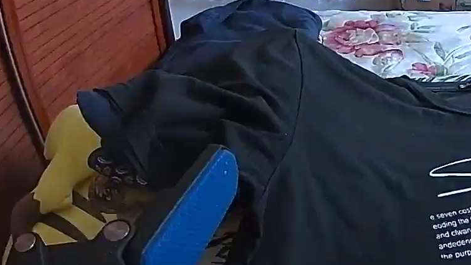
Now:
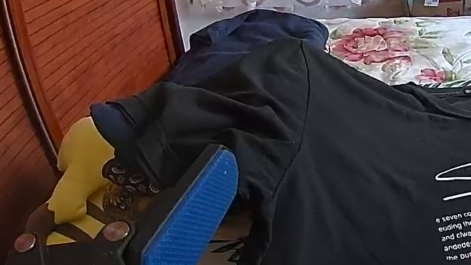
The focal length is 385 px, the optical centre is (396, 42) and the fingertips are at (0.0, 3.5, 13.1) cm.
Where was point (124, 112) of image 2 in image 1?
[112, 100]
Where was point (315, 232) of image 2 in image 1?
[307, 229]
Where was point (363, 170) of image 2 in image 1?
[356, 165]
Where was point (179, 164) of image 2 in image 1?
[169, 158]
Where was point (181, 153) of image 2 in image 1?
[170, 145]
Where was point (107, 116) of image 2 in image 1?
[94, 104]
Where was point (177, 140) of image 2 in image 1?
[166, 131]
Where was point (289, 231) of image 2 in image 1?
[280, 228]
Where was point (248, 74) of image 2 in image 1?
[240, 63]
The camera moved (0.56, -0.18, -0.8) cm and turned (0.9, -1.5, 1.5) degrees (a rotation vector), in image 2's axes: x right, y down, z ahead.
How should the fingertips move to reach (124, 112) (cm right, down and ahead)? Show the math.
Same point in image 1: (112, 100)
Lens distortion: too large to triangulate
Depth ≈ 23.7 cm
Right of the camera ≈ -20.8 cm
Down from the camera ≈ 5.4 cm
Offset = (right, down, depth) − fingertips = (-20.8, 5.4, 23.7) − (0.0, 3.5, 13.1) = (-20.8, 1.9, 10.6) cm
Between the fingers? no
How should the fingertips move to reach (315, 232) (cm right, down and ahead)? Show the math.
Same point in image 1: (307, 229)
Lens distortion: too large to triangulate
Depth ≈ 26.1 cm
Right of the camera ≈ -6.1 cm
Down from the camera ≈ 14.3 cm
Offset = (right, down, depth) − fingertips = (-6.1, 14.3, 26.1) − (0.0, 3.5, 13.1) = (-6.1, 10.8, 13.0) cm
Between the fingers? no
